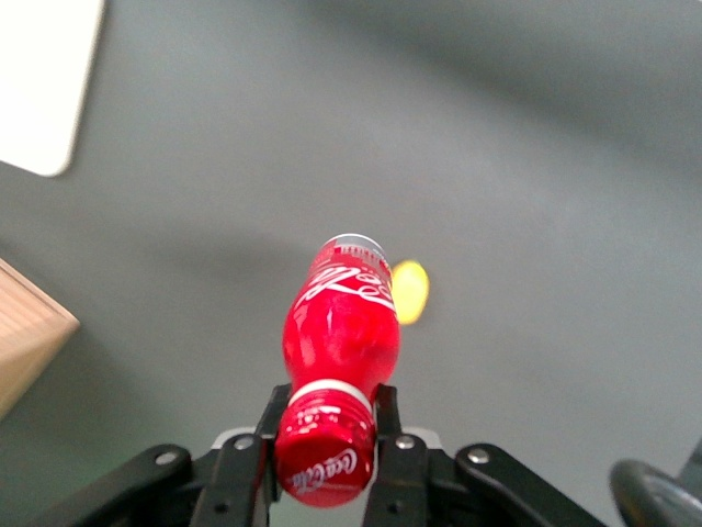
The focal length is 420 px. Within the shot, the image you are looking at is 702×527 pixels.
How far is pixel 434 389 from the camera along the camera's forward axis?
0.608 m

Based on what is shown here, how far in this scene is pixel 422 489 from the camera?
0.089 metres

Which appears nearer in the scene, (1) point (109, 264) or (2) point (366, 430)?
(2) point (366, 430)

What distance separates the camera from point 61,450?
0.631 m

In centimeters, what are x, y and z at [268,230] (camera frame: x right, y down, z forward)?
(-11.7, -4.5, 56.3)

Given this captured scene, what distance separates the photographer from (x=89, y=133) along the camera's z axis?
540 mm

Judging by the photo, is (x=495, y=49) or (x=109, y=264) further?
(x=109, y=264)

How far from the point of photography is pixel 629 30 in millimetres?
510

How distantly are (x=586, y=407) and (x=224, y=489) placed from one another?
2.169 ft

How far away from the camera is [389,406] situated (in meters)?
0.131

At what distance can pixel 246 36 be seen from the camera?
1.693 feet

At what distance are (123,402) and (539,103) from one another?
2.313ft

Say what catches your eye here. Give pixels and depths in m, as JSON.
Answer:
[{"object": "bottle", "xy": [342, 325], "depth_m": 0.146}, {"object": "tray", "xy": [45, 88], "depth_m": 0.530}]

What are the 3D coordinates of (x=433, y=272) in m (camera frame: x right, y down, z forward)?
(0.105, 0.012, 0.573)

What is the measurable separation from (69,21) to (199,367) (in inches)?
18.58

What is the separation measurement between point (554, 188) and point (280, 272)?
0.379 metres

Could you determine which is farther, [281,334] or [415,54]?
[281,334]

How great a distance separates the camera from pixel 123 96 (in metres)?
0.531
